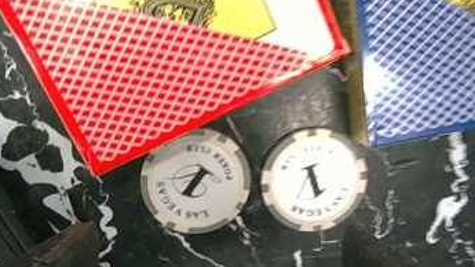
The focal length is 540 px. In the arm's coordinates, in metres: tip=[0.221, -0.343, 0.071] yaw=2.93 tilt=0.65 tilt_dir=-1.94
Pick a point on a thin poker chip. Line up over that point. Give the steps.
Thin poker chip: at (197, 176)
Going straight down, the gripper lands at: (203, 193)
Error right in the picture ≈ -0.002 m
Error up in the picture ≈ 0.007 m
Picture right, in the arm's axes = (cos(yaw), sin(yaw)) = (cos(2.93), sin(2.93)) = (-0.978, 0.210)
Picture up, in the arm's axes = (-sin(yaw), cos(yaw)) = (-0.210, -0.978)
Move = error right * picture right + error up * picture up = -0.002 * (-0.978, 0.210) + 0.007 * (-0.210, -0.978) = (0.000, -0.007) m
New position = tip + move = (0.221, -0.343) + (0.000, -0.007) = (0.221, -0.350) m
Length of the move = sqrt(0.000^2 + (-0.007)^2) = 0.007 m
Lined up already (within 0.02 m)? 0.007 < 0.02, so yes
